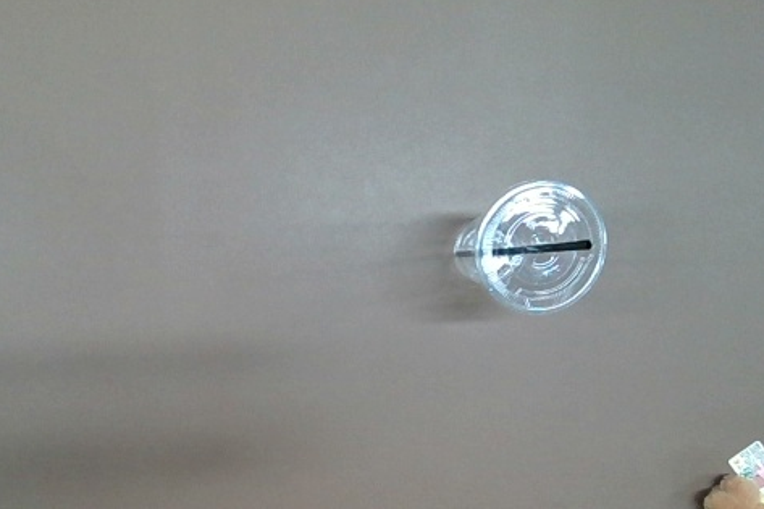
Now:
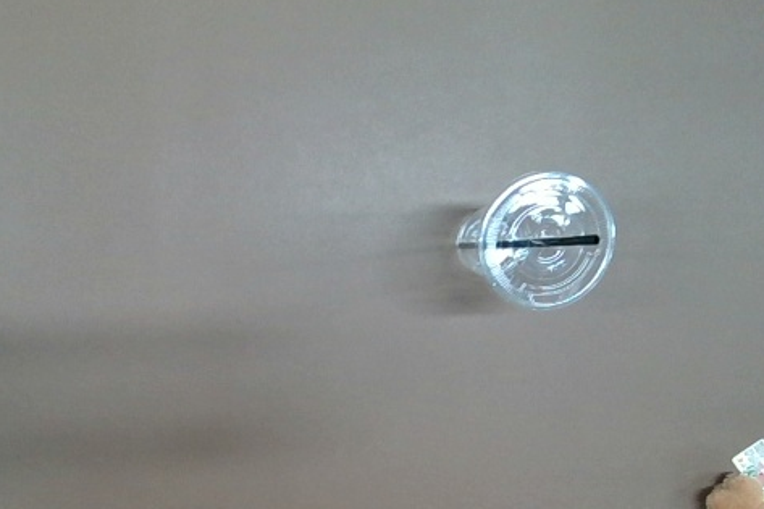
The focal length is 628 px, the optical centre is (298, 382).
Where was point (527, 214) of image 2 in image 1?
[521, 221]
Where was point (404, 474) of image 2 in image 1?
[406, 478]
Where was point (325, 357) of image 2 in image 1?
[327, 364]
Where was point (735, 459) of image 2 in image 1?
[732, 461]
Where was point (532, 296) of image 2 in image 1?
[527, 301]
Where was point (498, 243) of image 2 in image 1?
[494, 250]
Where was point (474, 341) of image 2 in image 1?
[472, 347]
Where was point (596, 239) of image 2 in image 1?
[589, 245]
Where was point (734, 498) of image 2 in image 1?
[731, 499]
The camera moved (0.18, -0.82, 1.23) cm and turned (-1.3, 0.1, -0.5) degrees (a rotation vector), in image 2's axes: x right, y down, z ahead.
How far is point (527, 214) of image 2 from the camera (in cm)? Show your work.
Same point in image 1: (521, 221)
Lens distortion: small
Without the rotation = (521, 221) rotated by (1.3, -0.1, 0.5) degrees = (523, 208)
Disparity in y = 208 − 214 = -6 px, too small to triangulate
Depth ≈ 49.0 cm
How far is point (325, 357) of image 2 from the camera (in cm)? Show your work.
Same point in image 1: (327, 364)
Lens distortion: small
Without the rotation = (327, 364) rotated by (1.3, -0.1, 0.5) degrees = (326, 350)
Disparity in y = 350 − 357 = -7 px, too small to triangulate
Depth ≈ 61.2 cm
